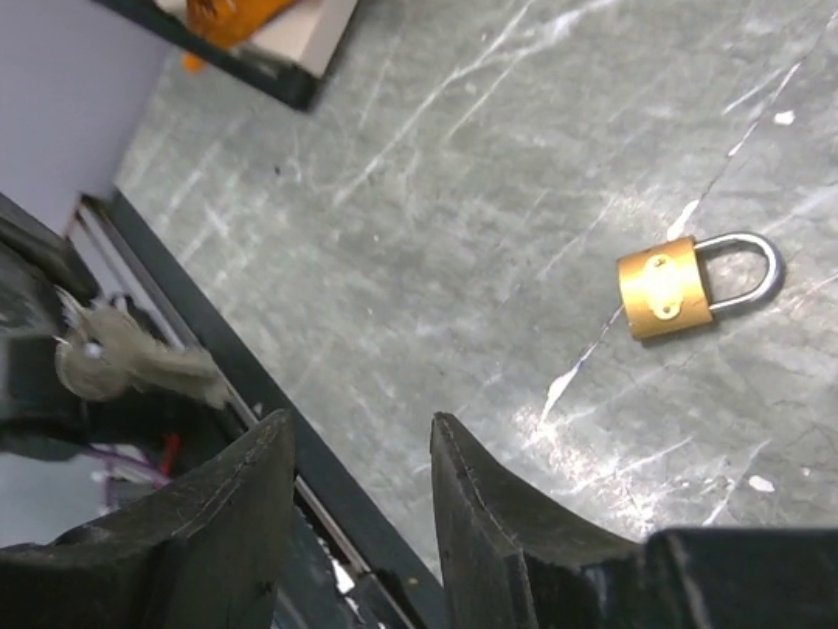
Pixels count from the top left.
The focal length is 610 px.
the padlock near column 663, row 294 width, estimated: 3 centimeters
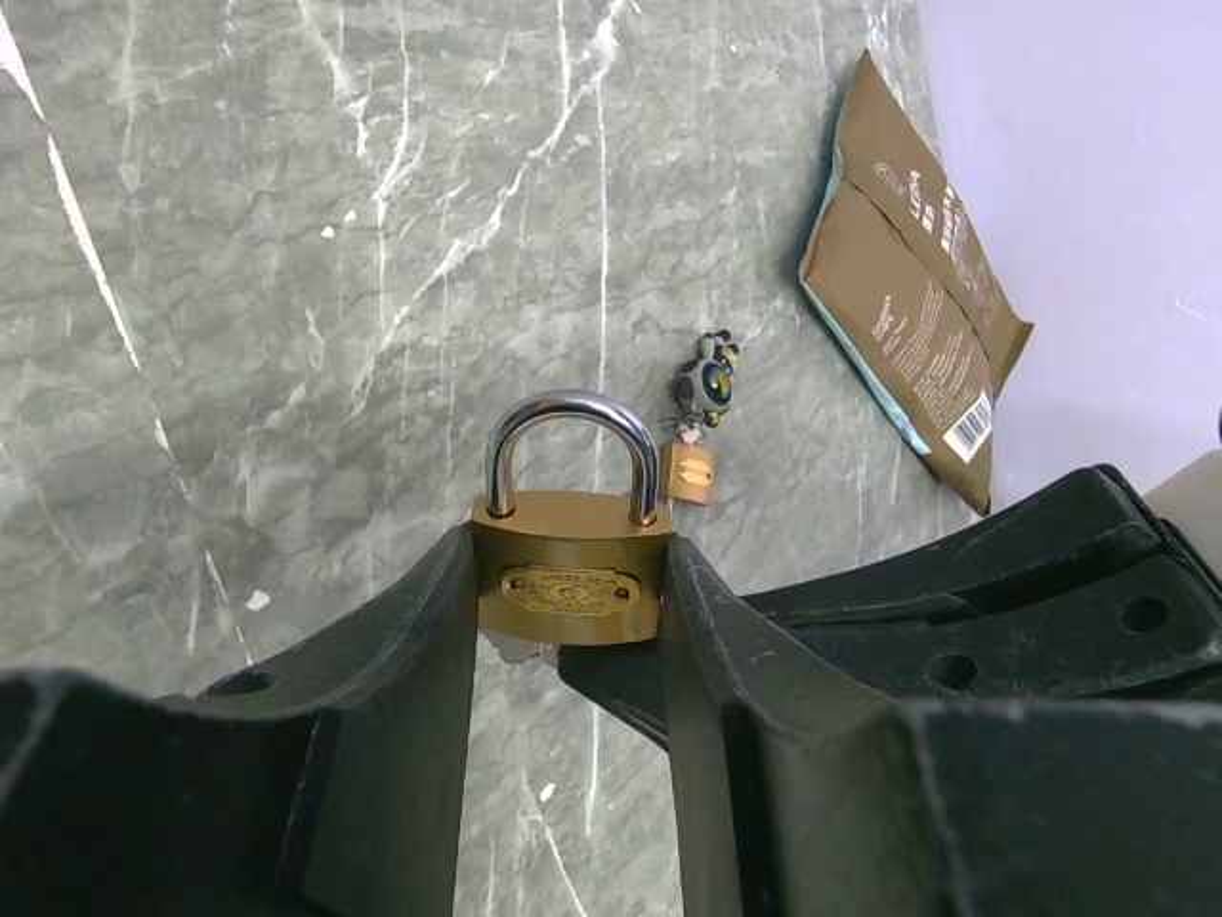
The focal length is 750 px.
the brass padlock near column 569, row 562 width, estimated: 4 centimeters
